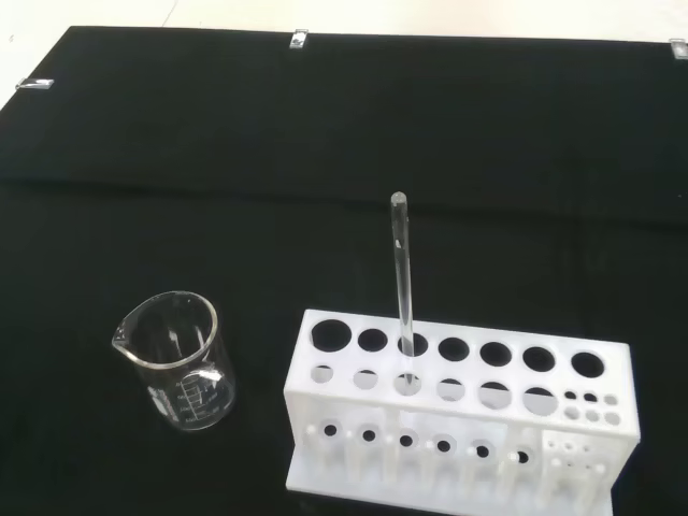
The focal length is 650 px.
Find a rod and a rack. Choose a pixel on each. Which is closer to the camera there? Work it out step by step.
Rod: pixel (403, 274), depth ≈ 38.0 cm
Rack: pixel (462, 414), depth ≈ 42.3 cm
Compare the depths: 38.0 < 42.3
Closer to the camera: rod
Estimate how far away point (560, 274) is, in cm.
61.0
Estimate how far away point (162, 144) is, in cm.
77.2
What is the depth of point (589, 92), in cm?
79.9
